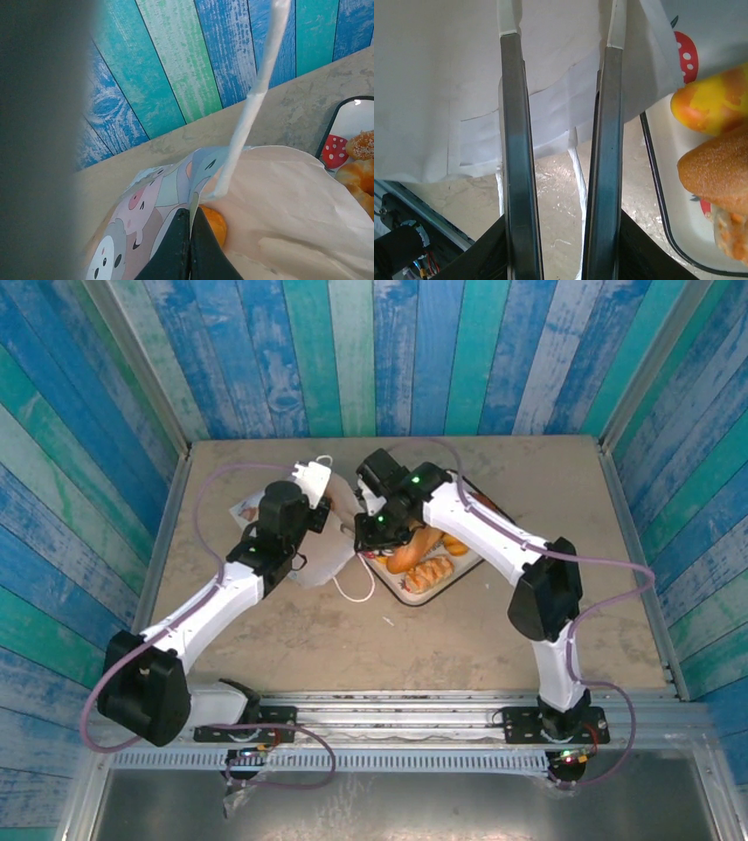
Measured left/right from the fingertips, the brown loaf at (719, 169) sits 95 millimetres right.
Ignoring sideways offset, the brown loaf at (719, 169) is ahead of the fingertips along the tool axis by 46 millimetres.
